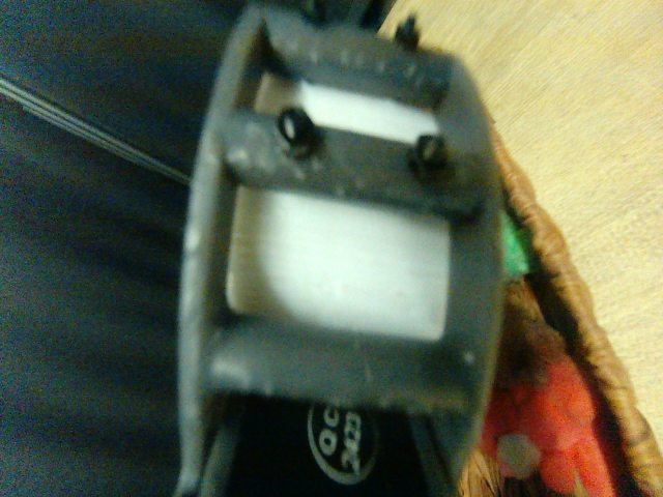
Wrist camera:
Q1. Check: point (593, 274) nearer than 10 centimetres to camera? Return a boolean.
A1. false

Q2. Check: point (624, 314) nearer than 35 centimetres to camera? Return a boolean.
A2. true

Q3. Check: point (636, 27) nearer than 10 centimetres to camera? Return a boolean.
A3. false

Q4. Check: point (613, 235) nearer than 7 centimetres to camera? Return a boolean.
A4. false

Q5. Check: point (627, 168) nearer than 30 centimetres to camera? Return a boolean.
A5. true

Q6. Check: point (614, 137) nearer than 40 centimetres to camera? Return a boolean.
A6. true

